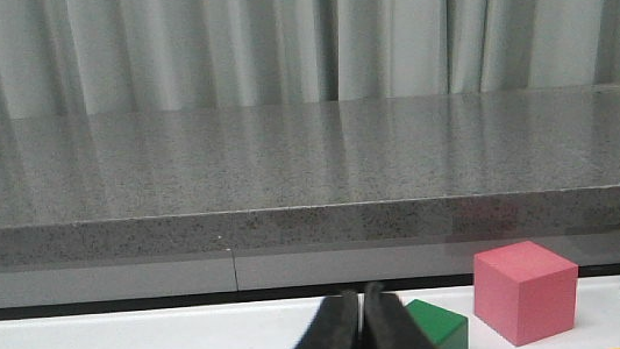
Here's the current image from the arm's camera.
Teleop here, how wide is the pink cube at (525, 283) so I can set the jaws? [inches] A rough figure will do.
3
